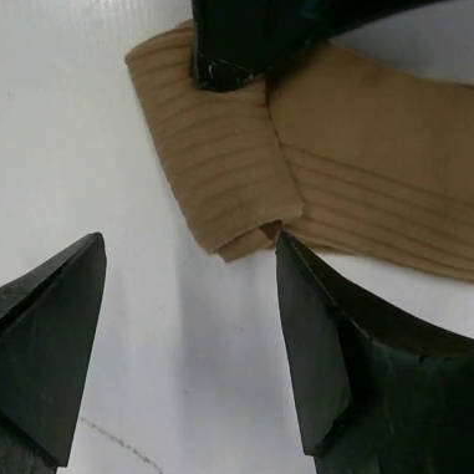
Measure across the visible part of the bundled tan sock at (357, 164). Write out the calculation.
True span ≈ 7.5 cm
Edges: (346, 251), (371, 62)
Span in the image = √((371 - 346)² + (251 - 62)²) = 191 px
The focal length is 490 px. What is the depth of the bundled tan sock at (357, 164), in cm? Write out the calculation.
Distance = focal length × true span / span in the image = 490 × 7.5 / 191 = 19.2 cm
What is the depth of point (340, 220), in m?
0.20
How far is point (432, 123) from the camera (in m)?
0.19
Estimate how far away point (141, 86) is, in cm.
18.0
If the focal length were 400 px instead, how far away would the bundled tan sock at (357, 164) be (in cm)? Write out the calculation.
Distance = focal length × true span / span in the image = 400 × 7.5 / 191 = 15.7 cm
